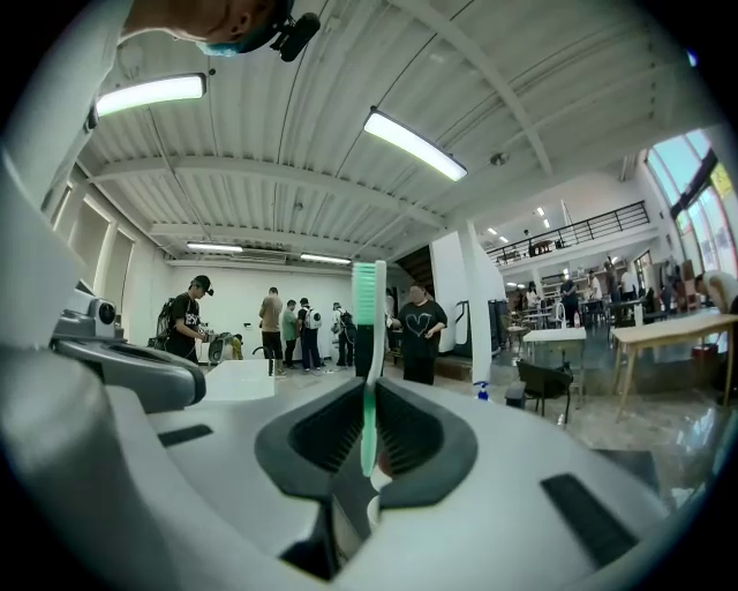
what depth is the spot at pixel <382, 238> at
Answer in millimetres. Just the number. 3452
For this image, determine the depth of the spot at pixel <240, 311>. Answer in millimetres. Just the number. 3612
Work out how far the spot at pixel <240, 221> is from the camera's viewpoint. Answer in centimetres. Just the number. 240.1
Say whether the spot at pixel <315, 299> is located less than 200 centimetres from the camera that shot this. No.
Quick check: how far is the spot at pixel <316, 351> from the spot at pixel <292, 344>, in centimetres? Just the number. 58.1
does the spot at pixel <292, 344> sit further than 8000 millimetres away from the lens No.
